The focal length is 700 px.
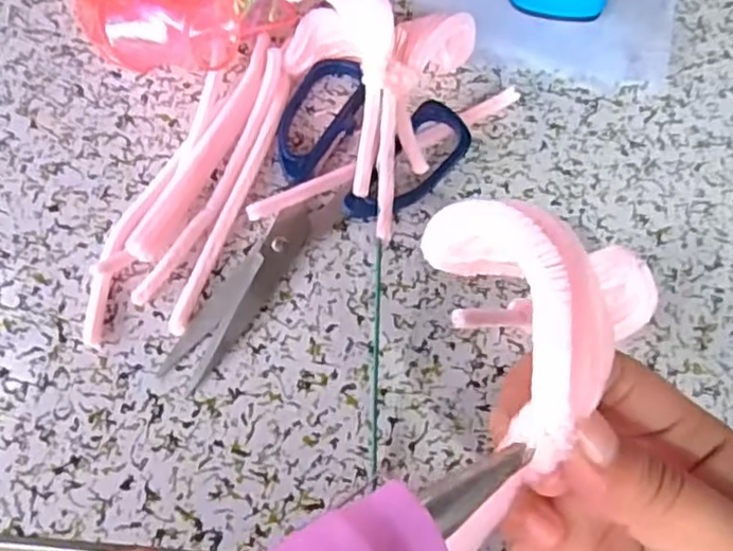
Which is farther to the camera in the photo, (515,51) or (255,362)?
(515,51)

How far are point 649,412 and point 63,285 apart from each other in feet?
0.826

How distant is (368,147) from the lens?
1.051ft

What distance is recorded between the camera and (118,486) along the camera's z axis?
0.911ft

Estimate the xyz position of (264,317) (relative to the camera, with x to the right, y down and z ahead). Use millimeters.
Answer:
(-45, 18, 310)

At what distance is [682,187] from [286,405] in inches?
8.70

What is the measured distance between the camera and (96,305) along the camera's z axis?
0.306 meters

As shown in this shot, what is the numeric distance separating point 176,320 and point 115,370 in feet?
0.106

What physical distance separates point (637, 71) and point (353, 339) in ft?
0.705

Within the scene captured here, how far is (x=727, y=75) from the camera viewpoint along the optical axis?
378 millimetres

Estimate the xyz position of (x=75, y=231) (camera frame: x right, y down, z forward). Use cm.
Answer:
(-13.5, -2.0, 32.5)

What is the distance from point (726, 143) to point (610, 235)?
87 mm

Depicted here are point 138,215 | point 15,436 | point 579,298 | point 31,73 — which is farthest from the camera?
point 31,73

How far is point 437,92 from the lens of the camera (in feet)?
1.205

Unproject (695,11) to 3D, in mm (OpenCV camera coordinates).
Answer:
(186, -150, 398)

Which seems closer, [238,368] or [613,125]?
[238,368]

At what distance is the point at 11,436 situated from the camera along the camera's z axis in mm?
284

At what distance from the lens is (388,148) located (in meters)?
0.315

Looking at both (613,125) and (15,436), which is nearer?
(15,436)

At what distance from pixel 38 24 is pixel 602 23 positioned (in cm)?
30.6

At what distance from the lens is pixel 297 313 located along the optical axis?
0.312 metres

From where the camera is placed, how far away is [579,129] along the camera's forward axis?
361 mm

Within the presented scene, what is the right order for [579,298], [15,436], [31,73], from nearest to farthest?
1. [579,298]
2. [15,436]
3. [31,73]
